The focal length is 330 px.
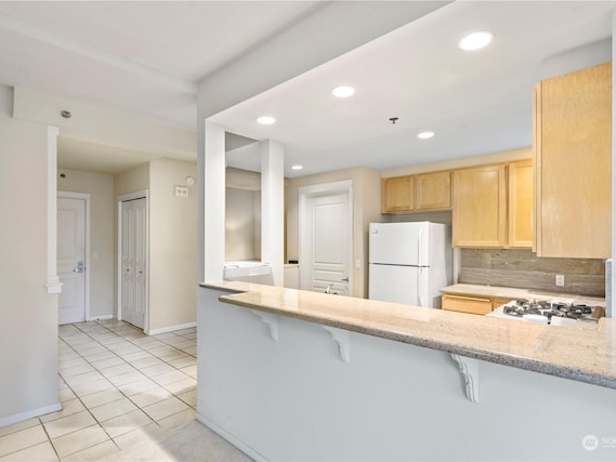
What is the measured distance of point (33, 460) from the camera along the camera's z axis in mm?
2133

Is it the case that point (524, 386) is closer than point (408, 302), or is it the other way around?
point (524, 386)

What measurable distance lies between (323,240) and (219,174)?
268cm

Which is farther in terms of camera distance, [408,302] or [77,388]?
[408,302]

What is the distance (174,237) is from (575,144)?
466 cm

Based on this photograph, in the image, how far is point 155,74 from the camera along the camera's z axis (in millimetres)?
2302

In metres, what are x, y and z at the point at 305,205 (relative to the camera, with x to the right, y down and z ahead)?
(-0.03, -0.41, 5.24)

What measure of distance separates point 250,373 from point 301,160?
8.46ft

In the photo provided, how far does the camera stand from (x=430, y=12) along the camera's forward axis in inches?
50.7

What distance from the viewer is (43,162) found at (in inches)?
106

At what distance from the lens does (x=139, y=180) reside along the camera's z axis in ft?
16.2

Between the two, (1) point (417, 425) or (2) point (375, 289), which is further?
(2) point (375, 289)

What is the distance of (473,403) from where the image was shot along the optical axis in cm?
119

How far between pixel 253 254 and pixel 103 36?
8.00 ft

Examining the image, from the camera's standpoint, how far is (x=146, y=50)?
2042 mm

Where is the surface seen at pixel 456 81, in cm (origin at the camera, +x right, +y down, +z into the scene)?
(85, -85, 189)

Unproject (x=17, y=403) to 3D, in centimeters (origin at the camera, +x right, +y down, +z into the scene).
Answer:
(-218, 129, 257)

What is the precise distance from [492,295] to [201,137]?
10.3 ft

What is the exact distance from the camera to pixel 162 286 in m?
4.74

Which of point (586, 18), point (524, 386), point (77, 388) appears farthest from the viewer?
point (77, 388)

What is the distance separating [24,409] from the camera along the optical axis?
2.59 m

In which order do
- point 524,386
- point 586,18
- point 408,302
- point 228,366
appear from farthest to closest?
point 408,302 > point 228,366 > point 586,18 > point 524,386

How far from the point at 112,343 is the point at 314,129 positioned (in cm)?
380
